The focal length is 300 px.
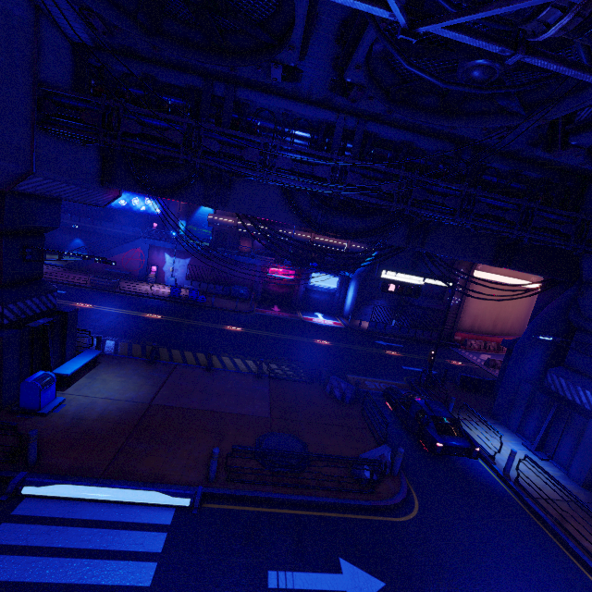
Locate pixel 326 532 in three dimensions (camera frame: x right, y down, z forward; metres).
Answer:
(0.85, 6.69, 8.38)

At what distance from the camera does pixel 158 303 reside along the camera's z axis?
87.1ft

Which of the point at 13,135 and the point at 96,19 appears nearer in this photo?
the point at 96,19

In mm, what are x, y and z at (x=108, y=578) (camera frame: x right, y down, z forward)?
(-4039, 6094, 6383)

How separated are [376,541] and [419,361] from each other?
1859 centimetres

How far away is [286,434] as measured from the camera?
11.9 meters

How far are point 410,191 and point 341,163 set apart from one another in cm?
836

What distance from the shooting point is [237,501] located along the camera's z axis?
8781mm

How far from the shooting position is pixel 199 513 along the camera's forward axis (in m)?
8.19

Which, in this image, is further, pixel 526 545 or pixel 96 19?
pixel 526 545

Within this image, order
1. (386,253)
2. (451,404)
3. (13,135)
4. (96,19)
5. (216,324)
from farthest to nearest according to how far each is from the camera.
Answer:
(216,324) → (451,404) → (386,253) → (13,135) → (96,19)

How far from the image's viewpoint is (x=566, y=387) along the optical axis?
556 inches

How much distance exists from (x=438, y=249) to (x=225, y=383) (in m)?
12.9

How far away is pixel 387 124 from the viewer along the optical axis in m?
11.6

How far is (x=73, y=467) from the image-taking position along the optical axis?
861 cm

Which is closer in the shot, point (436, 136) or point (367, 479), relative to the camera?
point (367, 479)

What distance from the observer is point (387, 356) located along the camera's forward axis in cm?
2458

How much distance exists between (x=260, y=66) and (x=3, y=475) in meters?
12.5

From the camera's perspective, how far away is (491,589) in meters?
7.72

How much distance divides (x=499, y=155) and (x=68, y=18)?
1578 cm

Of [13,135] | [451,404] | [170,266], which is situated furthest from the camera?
[170,266]

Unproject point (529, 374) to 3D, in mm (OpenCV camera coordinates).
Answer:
(12311, 4120, 15602)

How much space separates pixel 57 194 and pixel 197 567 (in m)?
13.1
